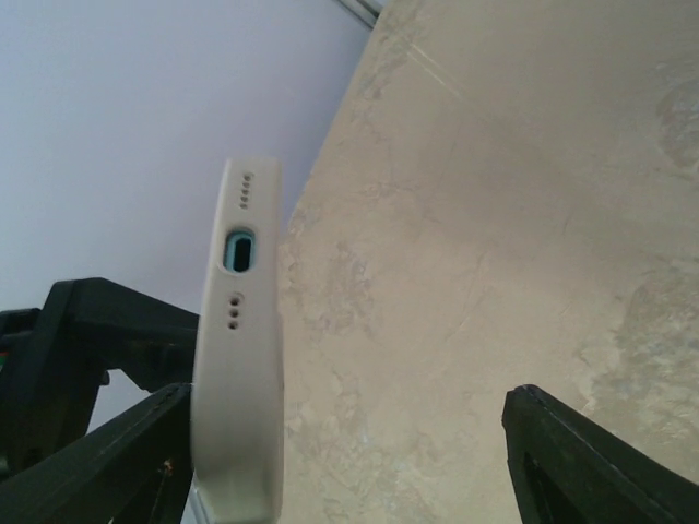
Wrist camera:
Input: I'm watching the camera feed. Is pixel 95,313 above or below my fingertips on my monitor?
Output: above
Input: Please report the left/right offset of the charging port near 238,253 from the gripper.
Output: 22 mm to the left
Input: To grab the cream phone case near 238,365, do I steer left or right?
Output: left
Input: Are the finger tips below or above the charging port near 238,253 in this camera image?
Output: below
